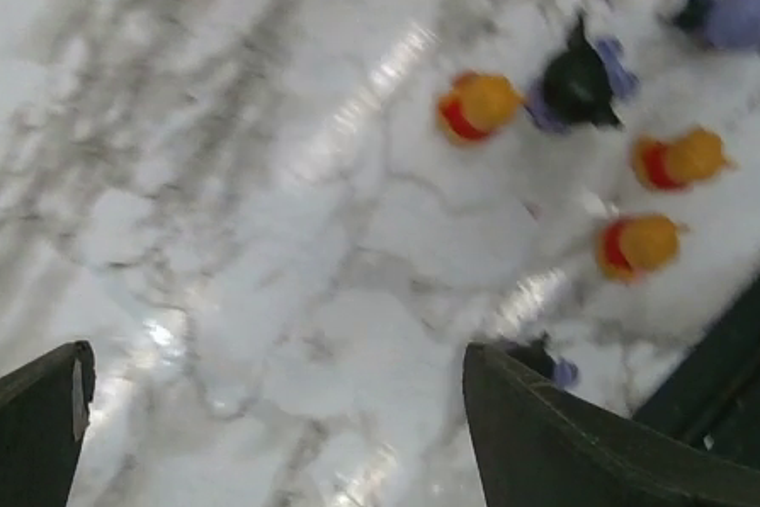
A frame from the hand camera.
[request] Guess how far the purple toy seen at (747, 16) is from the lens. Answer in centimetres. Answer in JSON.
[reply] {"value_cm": 31.1}
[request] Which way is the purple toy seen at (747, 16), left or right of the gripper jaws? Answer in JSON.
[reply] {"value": "right"}
